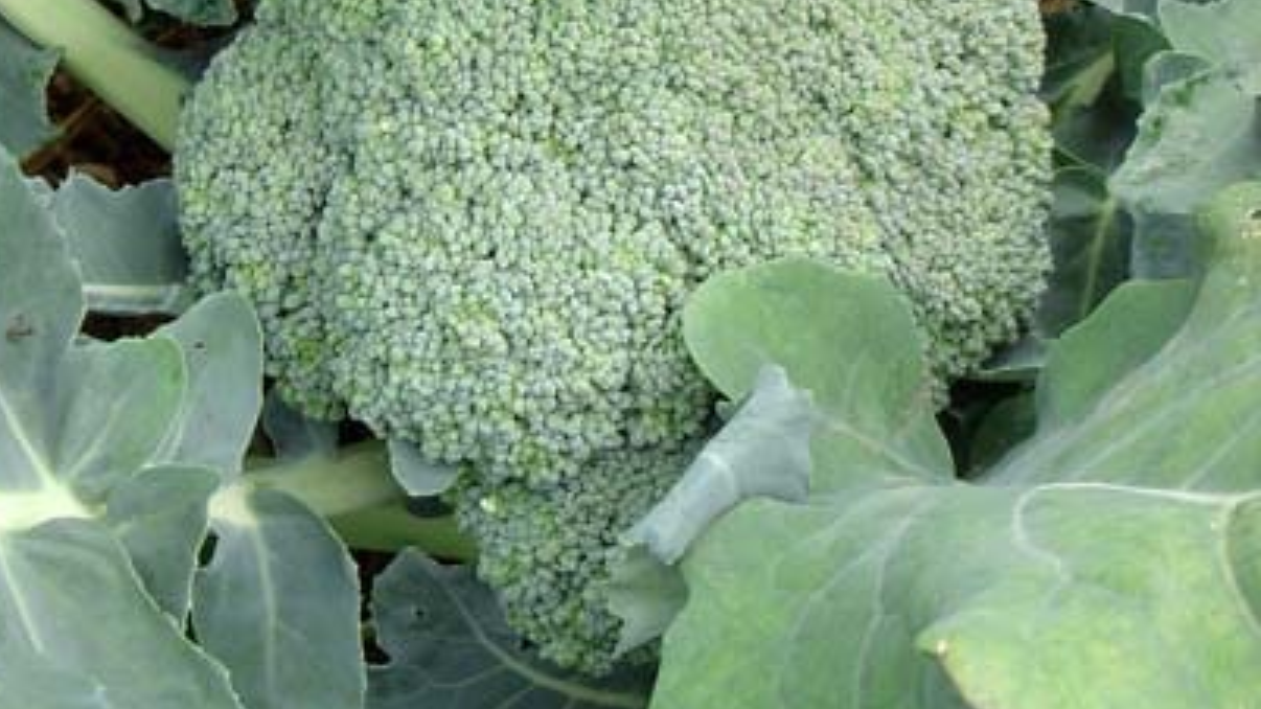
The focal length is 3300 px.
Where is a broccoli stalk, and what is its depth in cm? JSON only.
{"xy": [352, 500], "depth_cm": 64.0}
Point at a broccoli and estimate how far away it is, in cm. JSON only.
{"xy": [603, 123], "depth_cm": 60.1}
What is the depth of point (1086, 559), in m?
0.52
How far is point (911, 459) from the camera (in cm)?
59.3
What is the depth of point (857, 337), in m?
0.59
